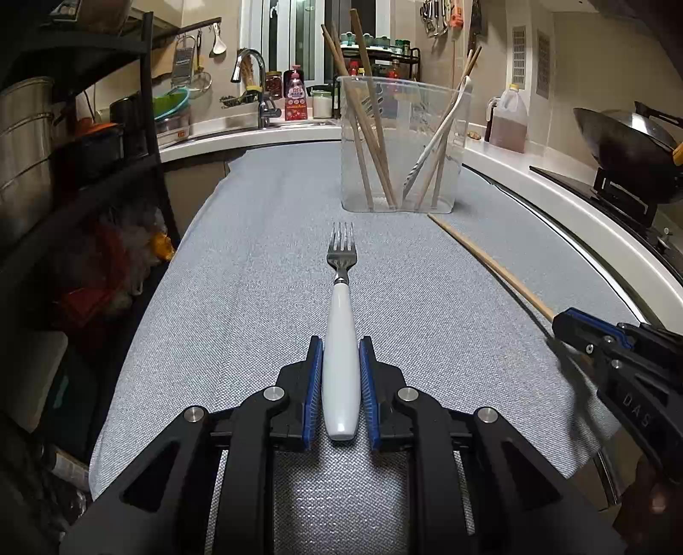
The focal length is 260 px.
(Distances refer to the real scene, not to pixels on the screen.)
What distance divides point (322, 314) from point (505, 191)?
42.8cm

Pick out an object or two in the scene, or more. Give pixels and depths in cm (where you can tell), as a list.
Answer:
- wok (628,141)
- clear plastic holder (401,141)
- grey mat (256,278): 19.7 cm
- fork (342,308): 15.8 cm
- chopstick (487,261): 21.5 cm
- sink (302,124)

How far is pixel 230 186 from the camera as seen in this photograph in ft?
1.31

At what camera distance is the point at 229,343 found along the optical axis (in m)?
0.14

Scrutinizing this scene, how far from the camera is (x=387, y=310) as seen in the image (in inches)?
6.81

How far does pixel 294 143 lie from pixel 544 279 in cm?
72.0

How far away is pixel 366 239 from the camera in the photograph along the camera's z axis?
248 millimetres

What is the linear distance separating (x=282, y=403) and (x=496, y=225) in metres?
0.32

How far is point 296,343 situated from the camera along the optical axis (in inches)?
5.85

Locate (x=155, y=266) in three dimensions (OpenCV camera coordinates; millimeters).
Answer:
(-650, -38, 744)

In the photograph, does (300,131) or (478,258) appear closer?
(478,258)

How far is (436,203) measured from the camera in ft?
1.00

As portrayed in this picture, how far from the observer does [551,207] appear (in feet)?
0.96

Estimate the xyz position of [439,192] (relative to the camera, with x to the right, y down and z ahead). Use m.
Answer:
(0.122, -0.106, 0.299)

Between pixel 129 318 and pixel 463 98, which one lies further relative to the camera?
pixel 129 318

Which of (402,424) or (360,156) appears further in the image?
(360,156)

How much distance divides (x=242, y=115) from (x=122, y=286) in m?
0.98

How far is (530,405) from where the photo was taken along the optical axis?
0.350 ft
